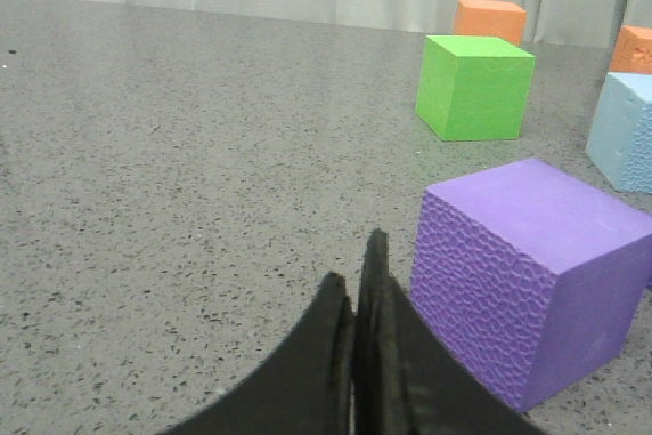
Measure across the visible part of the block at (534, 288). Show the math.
Real size ~ 8.5 cm
Endpoints: (417, 230), (625, 334)
Size in pixels = sqrt((625 - 417)**2 + (334 - 230)**2) = 233 px
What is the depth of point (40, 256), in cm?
24.1
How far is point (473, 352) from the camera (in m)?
0.195
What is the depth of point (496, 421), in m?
0.068
